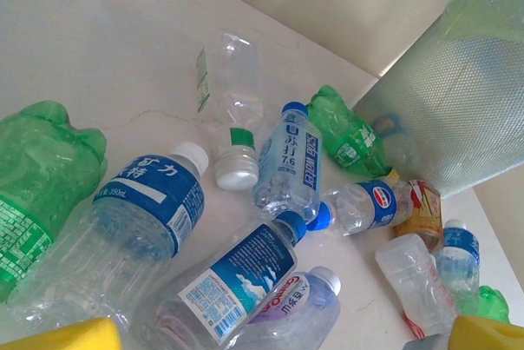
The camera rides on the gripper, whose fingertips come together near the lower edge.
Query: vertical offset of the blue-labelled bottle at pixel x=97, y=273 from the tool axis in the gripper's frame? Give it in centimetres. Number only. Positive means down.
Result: 4
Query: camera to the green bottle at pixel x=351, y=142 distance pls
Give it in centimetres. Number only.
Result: 43
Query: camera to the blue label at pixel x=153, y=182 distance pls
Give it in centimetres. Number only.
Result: 22
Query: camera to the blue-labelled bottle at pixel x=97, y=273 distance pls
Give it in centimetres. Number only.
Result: 18
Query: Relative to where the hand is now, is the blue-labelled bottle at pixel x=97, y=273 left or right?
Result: left
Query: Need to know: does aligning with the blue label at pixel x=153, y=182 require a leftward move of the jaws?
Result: Yes.
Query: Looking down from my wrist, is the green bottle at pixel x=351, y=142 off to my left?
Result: No.
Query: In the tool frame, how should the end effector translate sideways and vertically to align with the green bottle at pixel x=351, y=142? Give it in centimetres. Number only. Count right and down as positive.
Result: 9, 4
